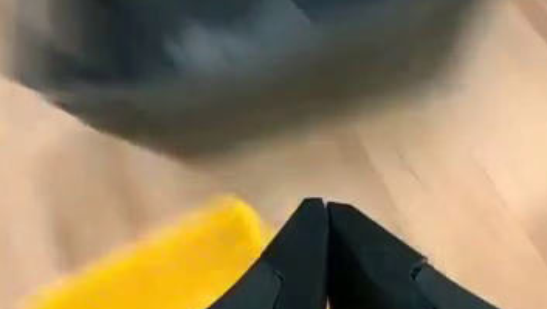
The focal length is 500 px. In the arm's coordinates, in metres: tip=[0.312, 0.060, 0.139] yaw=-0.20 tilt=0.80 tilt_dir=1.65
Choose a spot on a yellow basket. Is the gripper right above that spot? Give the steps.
Yellow basket: pixel (180, 267)
Spot straight below the gripper: (386, 283)
Error right in the picture: about -0.091 m
Error up in the picture: about 0.006 m
Picture right, in the arm's axes = (cos(yaw), sin(yaw)) = (cos(-0.20), sin(-0.20)) = (0.980, -0.199)
Picture up, in the arm's axes = (-sin(yaw), cos(yaw)) = (0.199, 0.980)
Move = error right * picture right + error up * picture up = -0.091 * (0.980, -0.199) + 0.006 * (0.199, 0.980) = (-0.088, 0.024) m
Target = tip + move = (0.312, 0.060) + (-0.088, 0.024) = (0.224, 0.084) m
Length of the move = sqrt((-0.088)^2 + 0.024^2) = 0.091 m
Lined up (within 0.02 m)? 0.091 >= 0.02, so no
